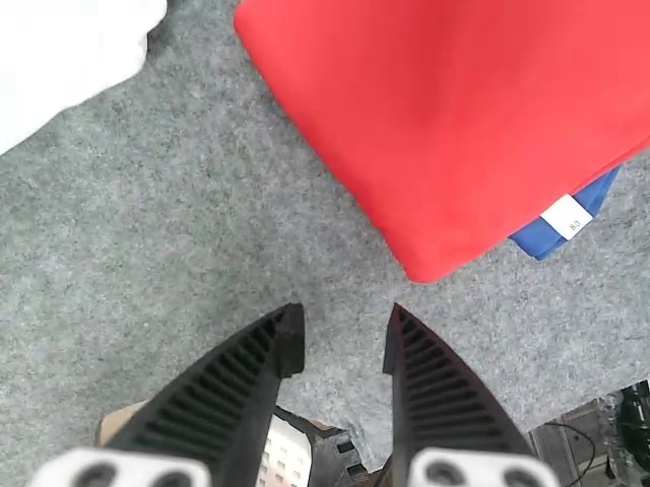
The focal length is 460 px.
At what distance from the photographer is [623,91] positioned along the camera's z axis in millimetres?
182

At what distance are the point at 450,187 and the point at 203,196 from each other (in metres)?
0.119

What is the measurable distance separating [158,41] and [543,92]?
0.168 m

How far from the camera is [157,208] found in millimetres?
228

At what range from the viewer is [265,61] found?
0.646ft

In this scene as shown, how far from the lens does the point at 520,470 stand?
0.239 ft

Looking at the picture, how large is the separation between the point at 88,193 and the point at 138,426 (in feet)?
0.579

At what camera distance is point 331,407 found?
261mm

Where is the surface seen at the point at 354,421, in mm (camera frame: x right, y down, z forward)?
(12, 102, 264)

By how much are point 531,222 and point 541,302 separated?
66mm

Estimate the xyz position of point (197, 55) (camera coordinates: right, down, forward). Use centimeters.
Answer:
(-6.3, -8.7, 21.1)

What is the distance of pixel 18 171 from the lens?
0.220 metres

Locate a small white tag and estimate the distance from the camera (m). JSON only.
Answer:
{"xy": [564, 215], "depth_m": 0.200}

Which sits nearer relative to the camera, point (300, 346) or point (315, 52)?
point (300, 346)

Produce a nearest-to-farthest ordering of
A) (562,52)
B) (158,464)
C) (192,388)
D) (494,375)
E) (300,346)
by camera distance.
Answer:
(158,464)
(192,388)
(300,346)
(562,52)
(494,375)

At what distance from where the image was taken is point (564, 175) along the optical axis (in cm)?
19.6

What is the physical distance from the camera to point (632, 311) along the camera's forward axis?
0.258 metres

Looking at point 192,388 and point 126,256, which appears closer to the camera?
point 192,388
